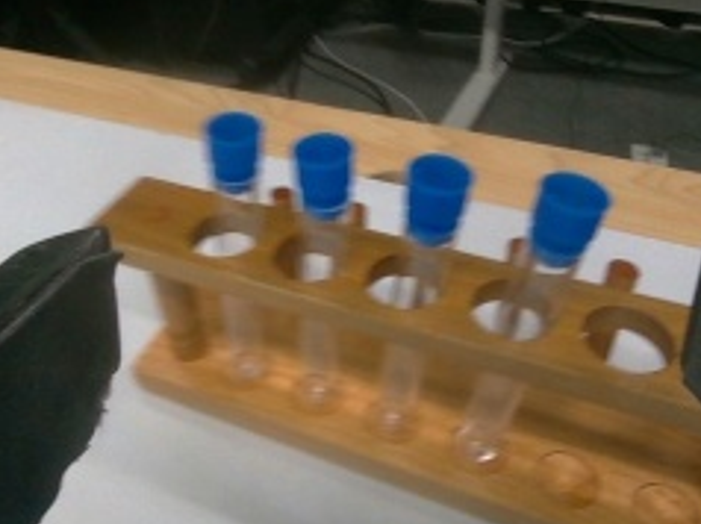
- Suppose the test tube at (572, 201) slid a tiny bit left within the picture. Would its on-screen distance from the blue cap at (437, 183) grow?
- No
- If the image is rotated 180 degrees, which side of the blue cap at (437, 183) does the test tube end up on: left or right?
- Left
